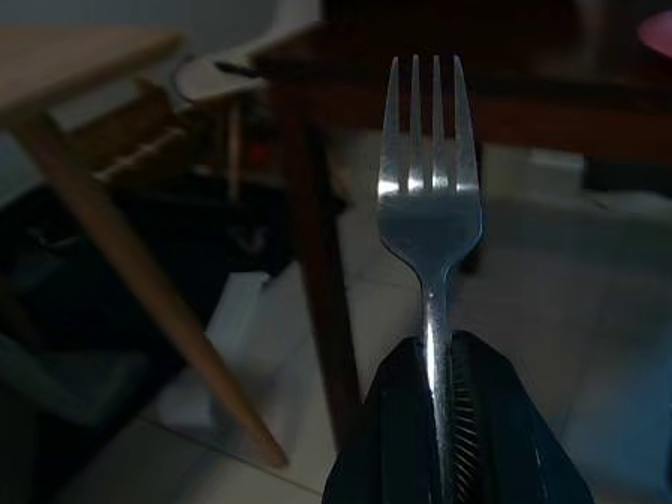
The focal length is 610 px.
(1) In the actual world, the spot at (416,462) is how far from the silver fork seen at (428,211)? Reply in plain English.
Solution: Around 6.1 cm.
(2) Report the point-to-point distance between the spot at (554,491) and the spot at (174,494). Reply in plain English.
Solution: approx 105.9 cm
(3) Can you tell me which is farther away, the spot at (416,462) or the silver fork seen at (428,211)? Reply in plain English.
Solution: That would be the silver fork seen at (428,211).
